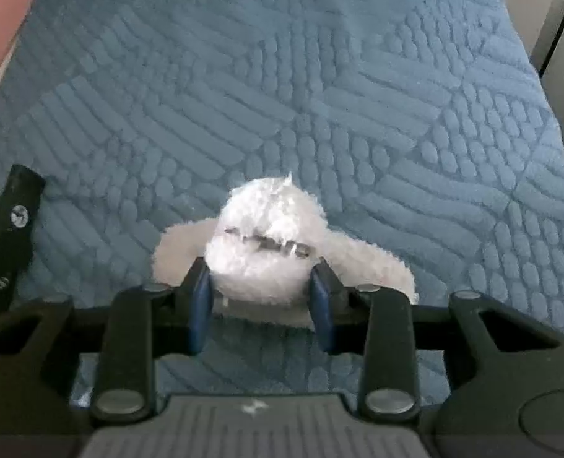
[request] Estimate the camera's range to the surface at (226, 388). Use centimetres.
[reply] about 18.1 centimetres
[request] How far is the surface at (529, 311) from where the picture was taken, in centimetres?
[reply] about 18.1 centimetres
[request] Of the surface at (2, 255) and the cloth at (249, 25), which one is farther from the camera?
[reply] the cloth at (249, 25)
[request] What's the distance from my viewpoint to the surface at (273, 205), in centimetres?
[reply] about 12.9 centimetres
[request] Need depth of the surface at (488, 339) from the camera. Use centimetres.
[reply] about 7.3 centimetres
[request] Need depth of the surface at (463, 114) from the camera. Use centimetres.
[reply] about 22.3 centimetres
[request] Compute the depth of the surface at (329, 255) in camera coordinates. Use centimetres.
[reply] about 13.4 centimetres
